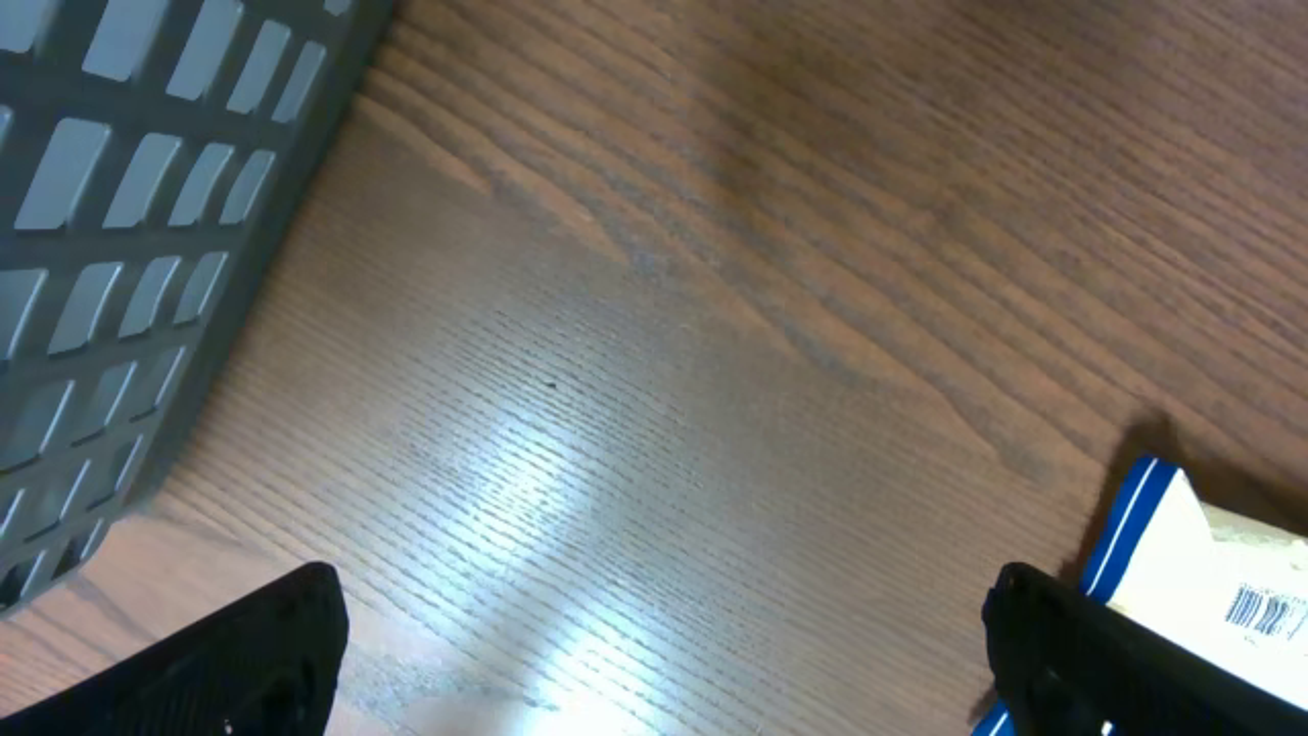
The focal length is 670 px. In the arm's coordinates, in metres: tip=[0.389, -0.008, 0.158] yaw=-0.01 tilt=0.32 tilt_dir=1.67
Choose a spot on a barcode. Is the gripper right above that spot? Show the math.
Barcode: at (1270, 614)
Going straight down, the gripper lands at: (672, 397)
Offset right in the image ≈ 0.236 m
Offset up in the image ≈ -0.081 m
Image right, in the arm's axes = (cos(yaw), sin(yaw)) = (cos(-0.01), sin(-0.01)) = (1.000, -0.010)
Image up, in the arm's axes = (-sin(yaw), cos(yaw)) = (0.010, 1.000)
Move = offset right × image right + offset up × image up = 0.236 × (1.000, -0.010) + (-0.081) × (0.010, 1.000) = (0.235, -0.083) m
Goal = tip + move = (0.389, -0.008) + (0.235, -0.083) = (0.624, -0.091) m
Length of the move = √(0.235² + (-0.083)²) = 0.249 m
Lined up (within 0.02 m)? 0.249 ≥ 0.02, so no
